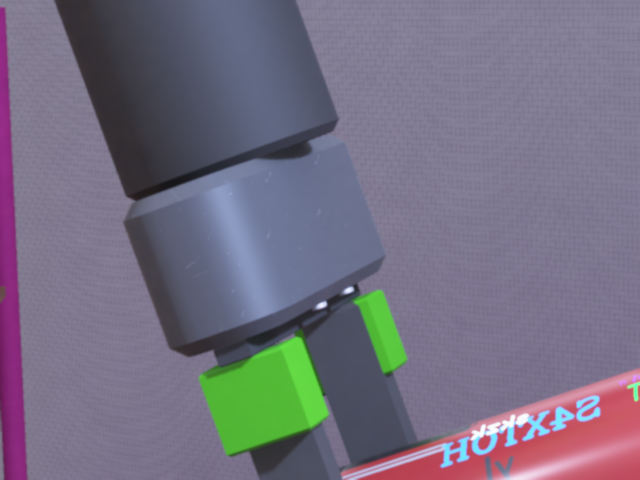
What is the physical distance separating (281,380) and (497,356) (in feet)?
12.74

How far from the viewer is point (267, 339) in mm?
876

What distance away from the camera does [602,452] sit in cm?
86.9

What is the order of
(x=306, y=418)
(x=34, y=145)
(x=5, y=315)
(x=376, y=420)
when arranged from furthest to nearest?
(x=34, y=145), (x=5, y=315), (x=376, y=420), (x=306, y=418)

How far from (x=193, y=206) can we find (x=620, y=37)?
367.7 centimetres

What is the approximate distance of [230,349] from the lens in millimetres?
859

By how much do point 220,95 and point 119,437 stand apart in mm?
4561

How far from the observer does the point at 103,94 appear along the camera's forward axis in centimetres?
90.1

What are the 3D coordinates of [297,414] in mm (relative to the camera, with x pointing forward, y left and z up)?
(859, 7, -52)

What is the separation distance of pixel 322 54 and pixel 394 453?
4.04 meters

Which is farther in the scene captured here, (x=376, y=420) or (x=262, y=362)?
(x=376, y=420)

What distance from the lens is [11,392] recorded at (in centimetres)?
243.1

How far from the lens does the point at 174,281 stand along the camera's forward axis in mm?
853

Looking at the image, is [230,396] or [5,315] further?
[5,315]

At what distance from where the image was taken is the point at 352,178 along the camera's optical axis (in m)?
0.97

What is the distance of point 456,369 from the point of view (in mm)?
4794

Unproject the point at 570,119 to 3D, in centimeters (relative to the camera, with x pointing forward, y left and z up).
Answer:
(456.6, -39.7, 19.1)

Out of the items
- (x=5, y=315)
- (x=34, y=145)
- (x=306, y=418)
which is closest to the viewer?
(x=306, y=418)

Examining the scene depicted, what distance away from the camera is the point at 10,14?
18.060ft

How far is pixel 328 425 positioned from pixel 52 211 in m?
0.79

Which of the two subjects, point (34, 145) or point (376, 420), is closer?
point (376, 420)

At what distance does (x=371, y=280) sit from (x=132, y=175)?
13.161 ft

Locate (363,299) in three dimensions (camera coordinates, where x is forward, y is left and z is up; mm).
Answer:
(959, -14, -20)
